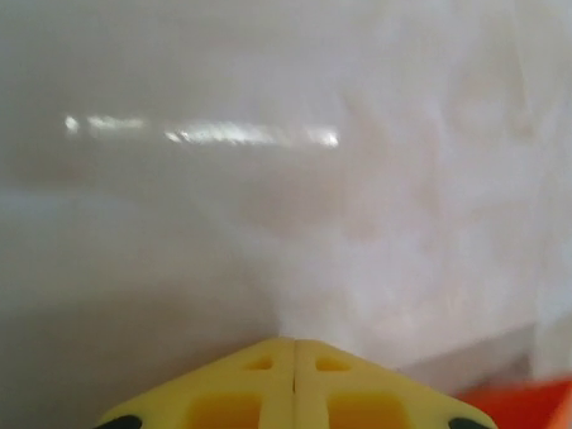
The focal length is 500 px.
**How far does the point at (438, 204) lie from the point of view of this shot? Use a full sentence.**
The estimated depth of the point at (438, 204) from the camera is 11.3 cm.

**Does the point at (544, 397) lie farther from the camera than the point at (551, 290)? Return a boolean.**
False

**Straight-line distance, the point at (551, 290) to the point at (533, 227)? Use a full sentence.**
The segment joining the point at (551, 290) and the point at (533, 227) has a length of 2.6 cm.

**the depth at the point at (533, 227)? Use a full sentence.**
In this image, the depth of the point at (533, 227) is roughly 13.7 cm.

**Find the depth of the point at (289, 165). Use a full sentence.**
Looking through the camera, the point at (289, 165) is about 8.9 cm away.

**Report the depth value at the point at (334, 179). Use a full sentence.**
The point at (334, 179) sits 9.5 cm from the camera.

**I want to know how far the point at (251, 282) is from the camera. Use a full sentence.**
The point at (251, 282) sits 9.0 cm from the camera.

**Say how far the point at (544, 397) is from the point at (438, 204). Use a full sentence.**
The distance from the point at (544, 397) to the point at (438, 204) is 5.8 cm.

